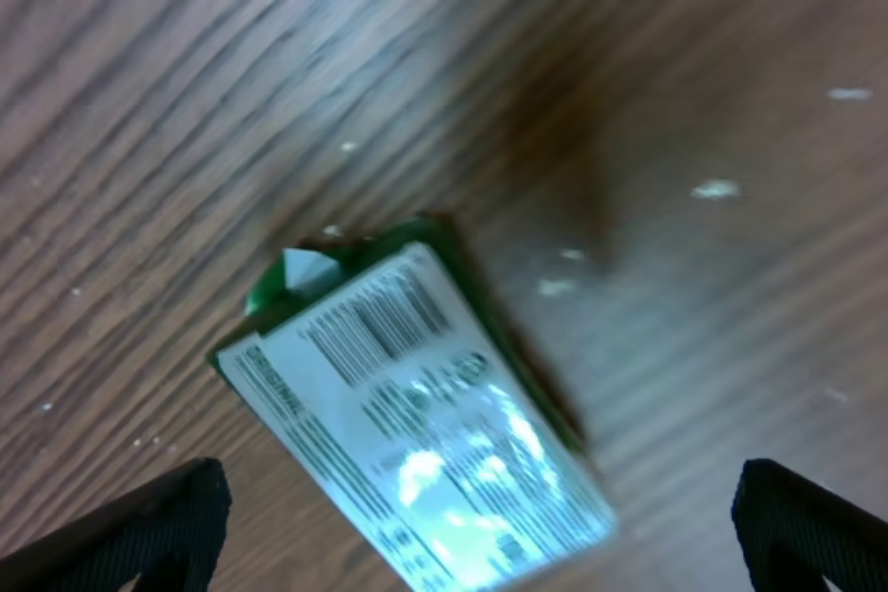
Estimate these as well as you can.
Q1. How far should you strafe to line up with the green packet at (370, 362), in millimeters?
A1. Looks like 21 mm left.

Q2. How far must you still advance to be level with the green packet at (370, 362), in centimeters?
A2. Approximately 2.0 cm.

